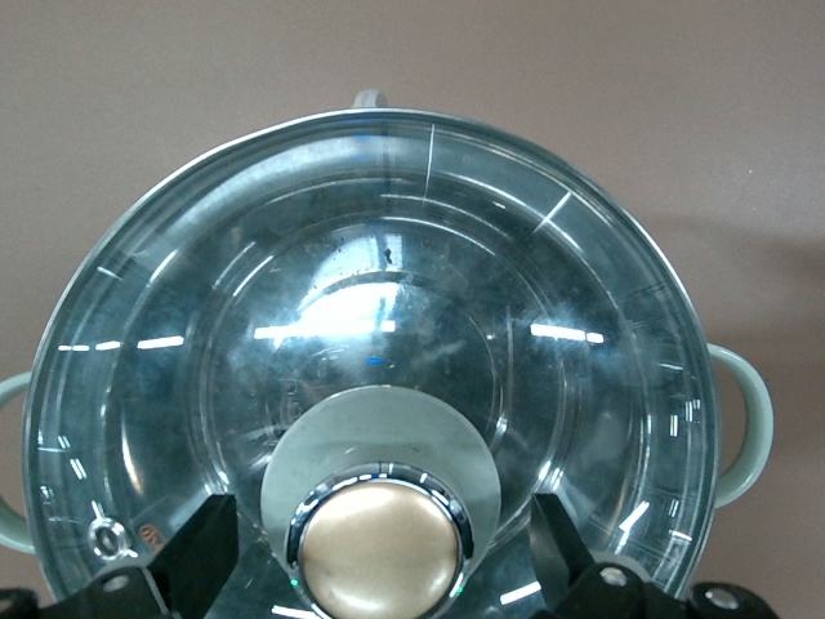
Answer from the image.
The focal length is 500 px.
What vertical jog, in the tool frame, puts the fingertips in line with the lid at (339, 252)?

8cm up.

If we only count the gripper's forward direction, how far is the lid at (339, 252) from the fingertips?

4cm.

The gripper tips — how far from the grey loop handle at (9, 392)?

14cm.

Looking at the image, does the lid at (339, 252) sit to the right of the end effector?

No.

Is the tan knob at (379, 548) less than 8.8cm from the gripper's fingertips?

Yes.

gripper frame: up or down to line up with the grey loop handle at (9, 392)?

Up.

